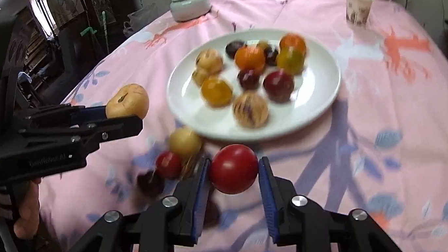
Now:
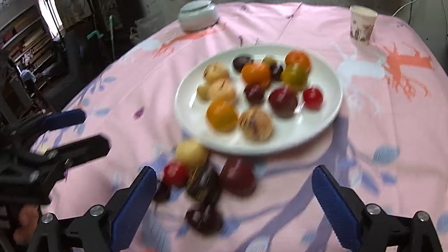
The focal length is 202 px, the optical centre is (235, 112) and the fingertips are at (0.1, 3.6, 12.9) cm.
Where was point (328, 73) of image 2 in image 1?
[325, 56]
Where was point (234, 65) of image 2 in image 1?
[227, 50]
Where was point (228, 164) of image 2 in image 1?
[222, 151]
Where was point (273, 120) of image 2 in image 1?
[269, 104]
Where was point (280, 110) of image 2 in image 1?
[275, 95]
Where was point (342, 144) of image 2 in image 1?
[342, 128]
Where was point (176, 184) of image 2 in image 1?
[169, 175]
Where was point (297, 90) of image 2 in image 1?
[293, 74]
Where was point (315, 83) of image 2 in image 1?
[312, 67]
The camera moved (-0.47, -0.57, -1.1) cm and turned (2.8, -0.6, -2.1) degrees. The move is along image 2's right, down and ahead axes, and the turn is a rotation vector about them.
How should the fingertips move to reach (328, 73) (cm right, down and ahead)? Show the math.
Same point in image 1: (325, 56)
Lens distortion: too large to triangulate
Estimated depth ≈ 29.8 cm
Right of the camera ≈ 15.0 cm
Down from the camera ≈ -6.4 cm
From the fingertips = (right, down, depth) − fingertips = (15.0, -6.4, 29.8) − (0.1, 3.6, 12.9) = (14.9, -10.0, 16.9) cm
Between the fingers? no
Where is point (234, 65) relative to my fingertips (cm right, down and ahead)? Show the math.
Same point in image 1: (227, 50)
Lens distortion: small
Corrected for the turn = (227, 50) rotated by (-2.8, 0.6, 2.1) degrees = (231, 60)
Disparity in y = 60 − 65 = -5 px, too small to triangulate
Estimated depth ≈ 36.4 cm
Right of the camera ≈ -0.3 cm
Down from the camera ≈ -8.8 cm
From the fingertips = (right, down, depth) − fingertips = (-0.3, -8.8, 36.4) − (0.1, 3.6, 12.9) = (-0.4, -12.4, 23.5) cm
Between the fingers? no
